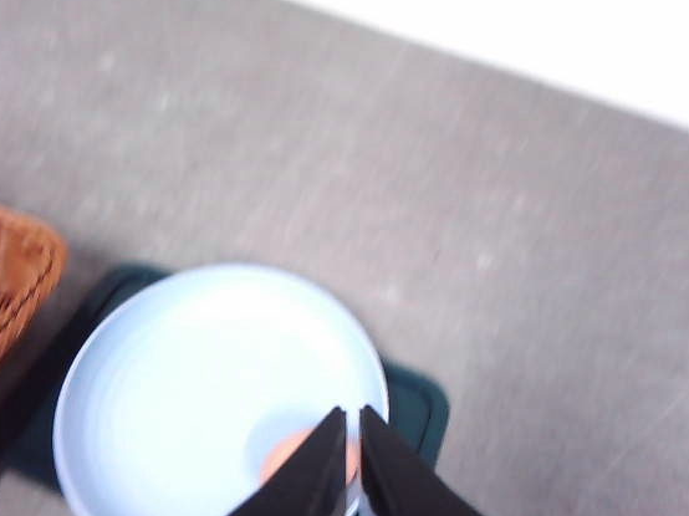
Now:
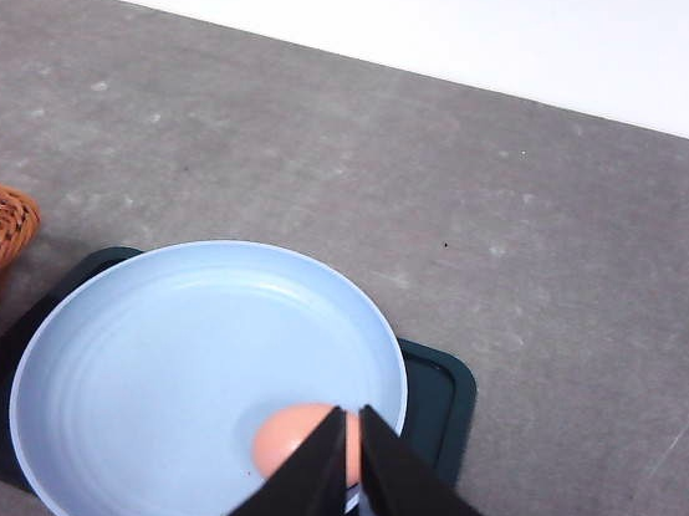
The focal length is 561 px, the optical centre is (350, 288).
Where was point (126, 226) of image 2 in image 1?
[141, 235]
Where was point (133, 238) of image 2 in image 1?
[149, 247]
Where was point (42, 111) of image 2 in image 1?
[53, 95]
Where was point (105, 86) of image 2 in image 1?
[112, 63]
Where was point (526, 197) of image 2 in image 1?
[519, 200]
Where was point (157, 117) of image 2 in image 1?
[164, 103]
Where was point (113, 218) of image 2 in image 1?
[129, 225]
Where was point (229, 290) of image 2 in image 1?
[236, 312]
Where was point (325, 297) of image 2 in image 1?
[321, 323]
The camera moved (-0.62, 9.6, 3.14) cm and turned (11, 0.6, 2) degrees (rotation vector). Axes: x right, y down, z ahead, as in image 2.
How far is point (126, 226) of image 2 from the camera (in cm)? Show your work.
Same point in image 1: (141, 235)
Lens distortion: small
Corrected for the turn = (141, 235) rotated by (-11, -0.6, -2) degrees = (134, 351)
Disparity in y = 351 − 226 = 125 px
Pixels from centre = 351 − 288 = 63 px
Depth = (focal length × move down − pixels from centre × move ahead) ÷ disparity = (561 × 9.6 − 63 × 3.14) ÷ 125 = (5385.6 − 197.82) ÷ 125 = 5187.78 ÷ 125 = 41.5 cm
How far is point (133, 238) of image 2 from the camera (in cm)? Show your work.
Same point in image 1: (149, 247)
Lens distortion: small
Corrected for the turn = (149, 247) rotated by (-11, -0.6, -2) degrees = (142, 362)
Disparity in y = 362 − 238 = 124 px
Pixels from centre = 362 − 288 = 74 px
Depth = (focal length × move down − pixels from centre × move ahead) ÷ disparity = (561 × 9.6 − 74 × 3.14) ÷ 124 = (5385.6 − 232.36) ÷ 124 = 5153.24 ÷ 124 = 41.6 cm
